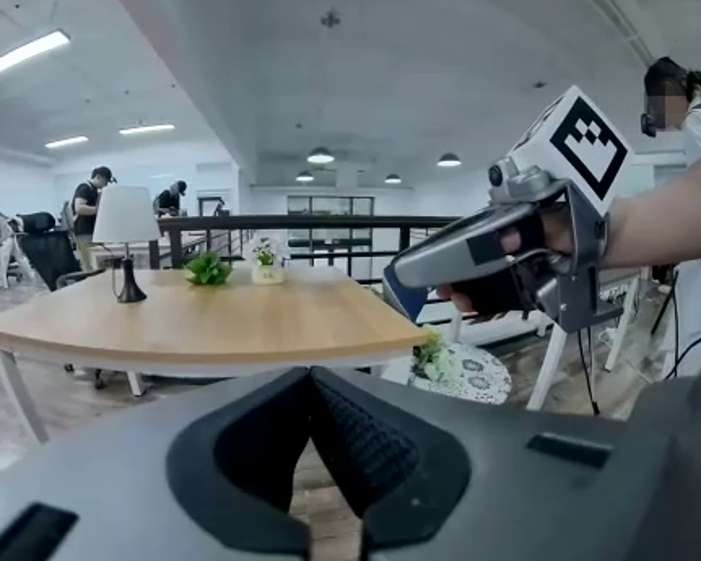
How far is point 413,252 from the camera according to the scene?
0.606 feet

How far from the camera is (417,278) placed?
184 mm

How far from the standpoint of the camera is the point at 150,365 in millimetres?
399

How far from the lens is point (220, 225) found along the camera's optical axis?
1250mm

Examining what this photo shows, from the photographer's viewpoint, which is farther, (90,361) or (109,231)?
(109,231)

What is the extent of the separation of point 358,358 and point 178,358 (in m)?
0.379

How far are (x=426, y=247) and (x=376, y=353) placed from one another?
418 millimetres

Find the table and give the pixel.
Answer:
(212, 322)

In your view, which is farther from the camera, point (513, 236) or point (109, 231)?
point (109, 231)

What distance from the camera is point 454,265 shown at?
16.9cm

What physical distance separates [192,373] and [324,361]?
27.8cm

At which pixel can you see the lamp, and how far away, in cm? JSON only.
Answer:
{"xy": [122, 223], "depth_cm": 50.9}

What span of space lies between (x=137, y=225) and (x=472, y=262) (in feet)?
2.667

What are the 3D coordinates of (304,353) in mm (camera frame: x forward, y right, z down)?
(494, -90, 152)

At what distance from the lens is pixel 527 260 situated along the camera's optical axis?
200 mm

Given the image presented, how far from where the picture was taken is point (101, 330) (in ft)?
1.364

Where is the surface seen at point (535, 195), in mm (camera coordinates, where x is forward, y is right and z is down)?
(147, 129, -54)

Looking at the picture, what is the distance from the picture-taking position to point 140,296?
0.636 m

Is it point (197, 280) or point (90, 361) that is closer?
point (90, 361)
